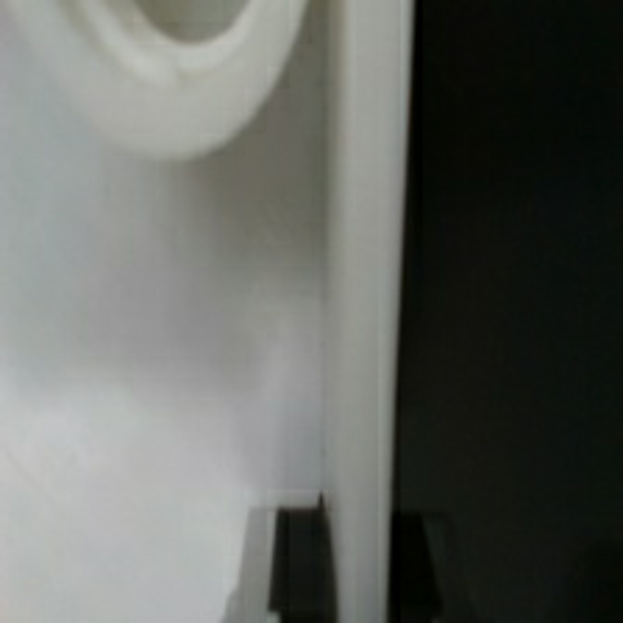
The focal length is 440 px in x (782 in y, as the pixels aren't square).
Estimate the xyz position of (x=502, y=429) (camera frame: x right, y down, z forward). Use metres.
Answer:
(0.043, 0.016, 0.103)

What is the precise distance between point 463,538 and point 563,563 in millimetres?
28

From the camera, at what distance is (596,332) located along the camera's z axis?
3.93 inches

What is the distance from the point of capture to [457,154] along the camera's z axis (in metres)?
0.088

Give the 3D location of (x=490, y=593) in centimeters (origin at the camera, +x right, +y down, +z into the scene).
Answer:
(4.5, 4.1, 11.3)

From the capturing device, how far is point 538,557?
0.367ft

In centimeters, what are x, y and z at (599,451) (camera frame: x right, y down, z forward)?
(6.9, 2.0, 10.7)

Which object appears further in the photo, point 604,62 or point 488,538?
point 488,538

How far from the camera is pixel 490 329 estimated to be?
3.82 inches

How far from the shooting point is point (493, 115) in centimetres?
8.8

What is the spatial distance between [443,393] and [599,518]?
4.9cm

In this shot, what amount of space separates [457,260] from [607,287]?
35 millimetres

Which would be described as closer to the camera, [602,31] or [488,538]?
[602,31]

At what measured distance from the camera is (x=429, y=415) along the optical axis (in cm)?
10.0

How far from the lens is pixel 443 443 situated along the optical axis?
0.102 m

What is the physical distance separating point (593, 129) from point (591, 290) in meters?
0.020

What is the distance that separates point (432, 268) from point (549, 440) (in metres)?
0.040

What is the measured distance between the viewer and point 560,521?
0.110m

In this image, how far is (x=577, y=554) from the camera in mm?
113

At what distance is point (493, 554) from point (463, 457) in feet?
0.063
